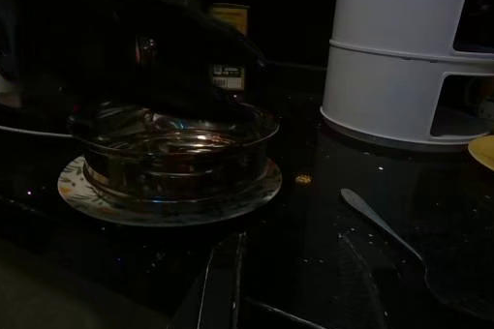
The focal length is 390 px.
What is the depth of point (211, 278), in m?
0.08
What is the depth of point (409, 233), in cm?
29.7
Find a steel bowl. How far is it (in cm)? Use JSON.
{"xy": [192, 166], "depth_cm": 27.9}
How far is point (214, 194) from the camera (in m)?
0.30
